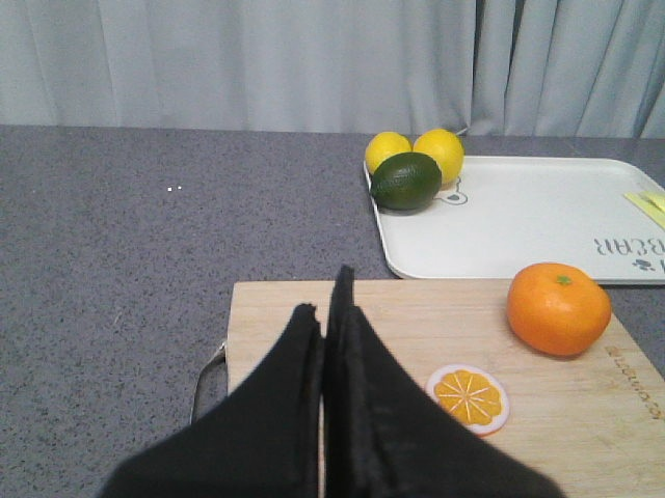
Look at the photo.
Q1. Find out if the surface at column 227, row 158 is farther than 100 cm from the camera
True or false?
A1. False.

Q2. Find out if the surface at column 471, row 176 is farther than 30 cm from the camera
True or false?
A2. True.

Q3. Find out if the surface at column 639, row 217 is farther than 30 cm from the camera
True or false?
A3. True.

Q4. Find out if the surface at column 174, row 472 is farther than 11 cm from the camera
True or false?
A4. False.

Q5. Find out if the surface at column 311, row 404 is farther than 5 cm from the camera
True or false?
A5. True.

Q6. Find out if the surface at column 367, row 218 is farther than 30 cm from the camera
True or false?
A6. True.

